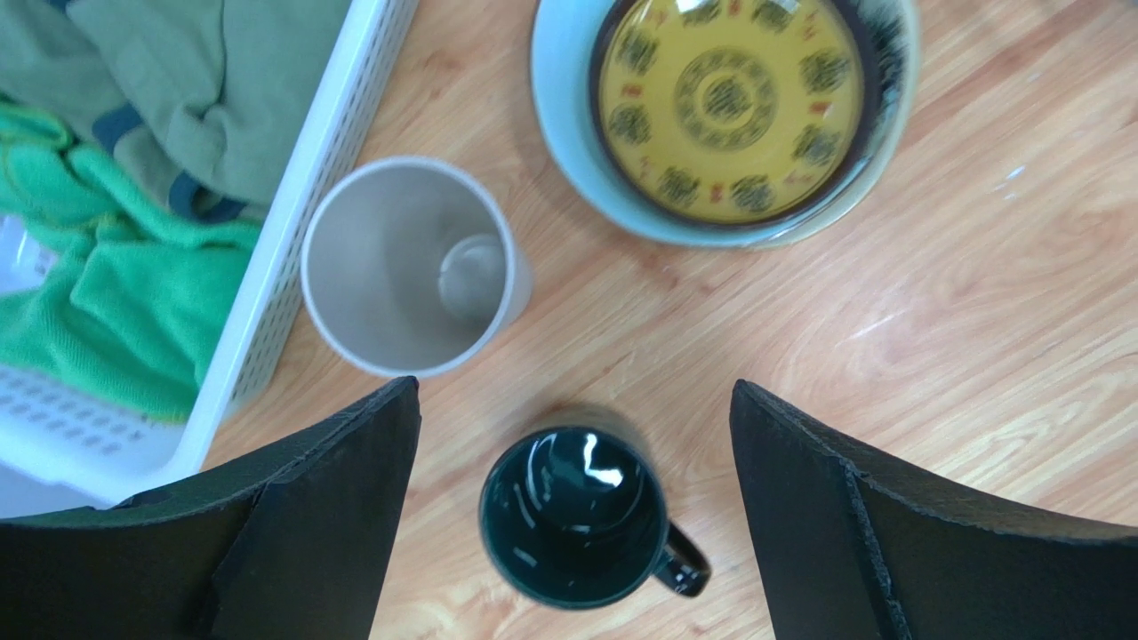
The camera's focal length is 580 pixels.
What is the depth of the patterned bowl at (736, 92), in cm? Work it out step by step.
Real span ≈ 14.9 cm
Opposite edges: (592, 113), (877, 113)
Apparent span = 877 − 592 = 285 px
Depth = focal length × real span ÷ apparent span = 580 × 14.9 ÷ 285 = 30.3 cm
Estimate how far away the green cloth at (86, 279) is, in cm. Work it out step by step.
Real span ≈ 11.1 cm
Opposite edges: (50, 374), (126, 175)
Apparent span = √((126 − 50)² + (374 − 175)²) = 213 px
Depth = focal length × real span ÷ apparent span = 580 × 11.1 ÷ 213 = 30.2 cm
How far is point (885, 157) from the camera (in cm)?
30.5
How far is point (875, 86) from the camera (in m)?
0.300
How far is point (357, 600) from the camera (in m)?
0.107
